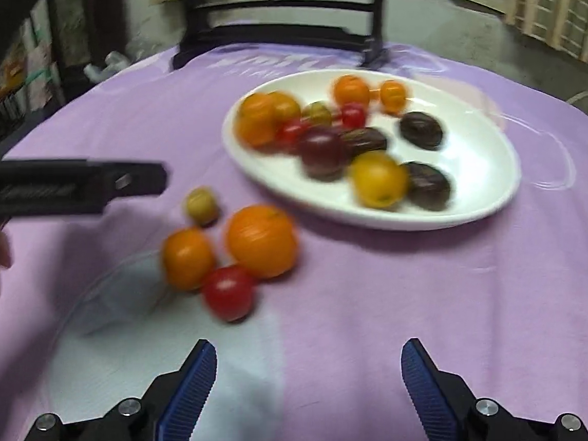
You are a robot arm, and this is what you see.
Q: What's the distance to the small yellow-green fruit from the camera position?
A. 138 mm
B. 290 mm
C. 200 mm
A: C
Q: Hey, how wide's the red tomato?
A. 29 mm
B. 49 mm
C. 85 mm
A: A
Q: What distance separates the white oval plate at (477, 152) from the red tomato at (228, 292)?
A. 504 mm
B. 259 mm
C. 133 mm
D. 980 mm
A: B
